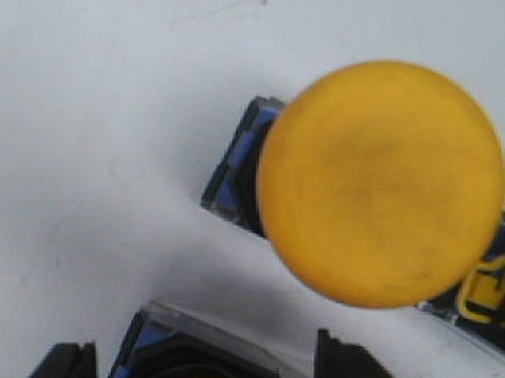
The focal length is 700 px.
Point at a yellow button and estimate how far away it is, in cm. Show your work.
Pixel: (381, 176)
Opposite edges: (258, 184), (504, 184)
Span in the image = 504 − 258 = 246 px
Physical span ≈ 3.8 cm
Depth = focal length × physical span ÷ span in the image = 700 × 3.8 ÷ 246 = 10.8 cm
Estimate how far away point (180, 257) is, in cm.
18.0
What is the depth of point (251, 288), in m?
0.18
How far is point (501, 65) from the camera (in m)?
0.18
